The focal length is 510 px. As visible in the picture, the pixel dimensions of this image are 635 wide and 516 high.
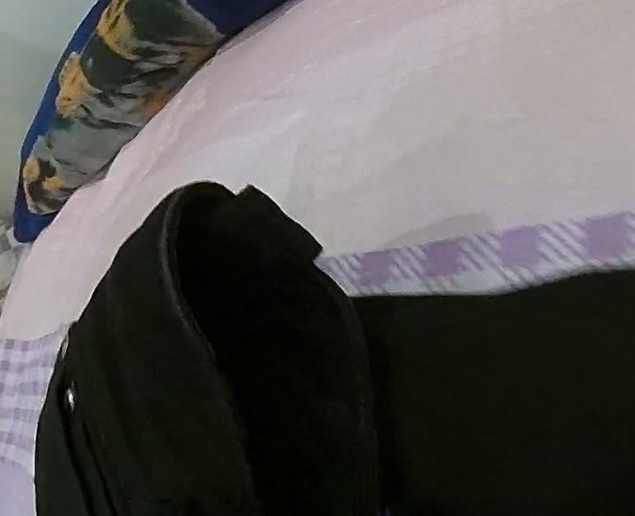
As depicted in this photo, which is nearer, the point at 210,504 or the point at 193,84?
the point at 210,504

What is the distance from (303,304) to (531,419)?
6.1 cm

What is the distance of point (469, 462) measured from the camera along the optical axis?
105 mm

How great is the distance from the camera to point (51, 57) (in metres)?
0.57

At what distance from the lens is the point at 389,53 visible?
21.7 cm

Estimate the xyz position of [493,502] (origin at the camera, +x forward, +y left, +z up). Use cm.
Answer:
(9.7, -4.0, -5.1)

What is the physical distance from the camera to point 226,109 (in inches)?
12.61

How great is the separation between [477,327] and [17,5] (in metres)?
0.63

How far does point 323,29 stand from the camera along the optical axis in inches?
10.80

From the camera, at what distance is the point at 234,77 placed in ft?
1.11

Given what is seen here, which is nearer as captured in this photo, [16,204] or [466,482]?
[466,482]

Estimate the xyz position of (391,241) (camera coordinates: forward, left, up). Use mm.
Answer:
(166, -24, 6)

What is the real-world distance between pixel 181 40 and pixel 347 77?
0.19m

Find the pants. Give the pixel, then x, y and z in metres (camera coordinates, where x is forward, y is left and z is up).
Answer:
(274, 415), at (0.111, 0.010, -0.035)

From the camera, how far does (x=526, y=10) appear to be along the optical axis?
0.17 m

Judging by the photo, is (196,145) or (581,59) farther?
(196,145)

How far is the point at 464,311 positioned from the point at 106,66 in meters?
0.38

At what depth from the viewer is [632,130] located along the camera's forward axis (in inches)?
4.75
